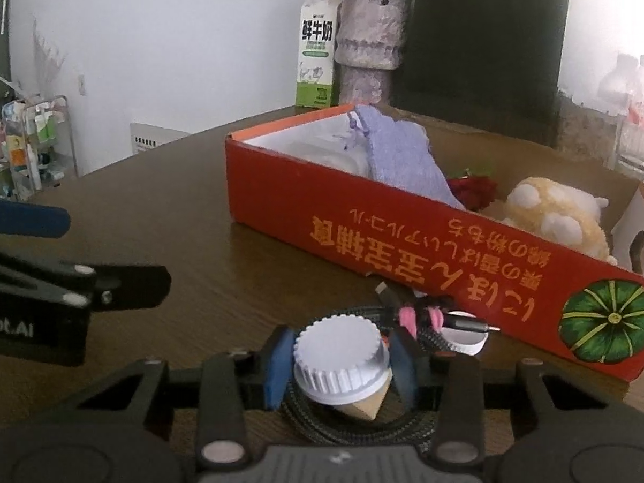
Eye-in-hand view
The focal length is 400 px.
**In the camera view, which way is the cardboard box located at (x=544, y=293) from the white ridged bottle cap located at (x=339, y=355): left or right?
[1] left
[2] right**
2

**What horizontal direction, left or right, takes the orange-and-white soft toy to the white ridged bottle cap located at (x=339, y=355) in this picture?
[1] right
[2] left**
2

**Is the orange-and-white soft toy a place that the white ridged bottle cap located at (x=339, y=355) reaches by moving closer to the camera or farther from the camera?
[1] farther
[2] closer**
1

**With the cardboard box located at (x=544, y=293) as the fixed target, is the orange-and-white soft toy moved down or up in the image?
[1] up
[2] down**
2

